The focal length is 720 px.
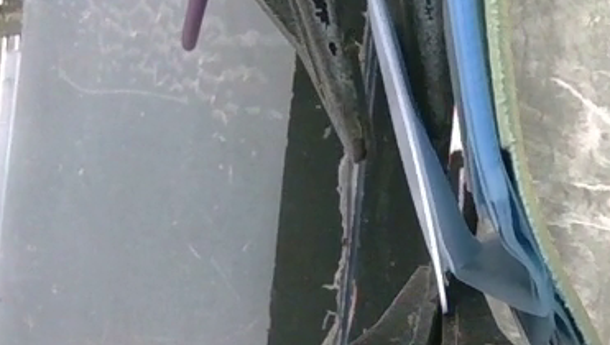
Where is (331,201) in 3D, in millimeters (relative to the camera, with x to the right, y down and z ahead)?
(14, 14, 353)

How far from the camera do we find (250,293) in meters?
0.396

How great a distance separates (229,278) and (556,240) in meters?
0.208

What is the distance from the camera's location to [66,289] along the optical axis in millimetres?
570

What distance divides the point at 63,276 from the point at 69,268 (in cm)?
1.3

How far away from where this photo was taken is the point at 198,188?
1.466 feet

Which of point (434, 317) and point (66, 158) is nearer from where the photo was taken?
point (434, 317)

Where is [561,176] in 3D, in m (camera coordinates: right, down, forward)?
(0.097, 0.001, 0.260)

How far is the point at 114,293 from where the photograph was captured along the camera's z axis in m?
0.514

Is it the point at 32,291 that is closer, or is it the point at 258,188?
the point at 258,188

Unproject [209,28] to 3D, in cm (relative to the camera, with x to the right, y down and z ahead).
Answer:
(-5.4, -8.6, 45.5)

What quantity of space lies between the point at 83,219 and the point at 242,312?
206mm

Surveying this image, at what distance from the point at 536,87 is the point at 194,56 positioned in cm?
25.0

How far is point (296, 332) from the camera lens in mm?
362

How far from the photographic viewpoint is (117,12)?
55.1 cm

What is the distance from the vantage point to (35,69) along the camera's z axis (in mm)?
655

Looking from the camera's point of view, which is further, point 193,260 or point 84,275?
point 84,275

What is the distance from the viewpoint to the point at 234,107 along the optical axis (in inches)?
16.79

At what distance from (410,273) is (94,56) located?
347mm

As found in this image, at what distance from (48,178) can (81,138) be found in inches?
2.42

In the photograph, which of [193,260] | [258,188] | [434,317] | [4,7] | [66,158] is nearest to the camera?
[434,317]

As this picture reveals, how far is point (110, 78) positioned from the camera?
0.549 m

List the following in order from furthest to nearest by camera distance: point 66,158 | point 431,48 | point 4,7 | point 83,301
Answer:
point 4,7 → point 66,158 → point 83,301 → point 431,48
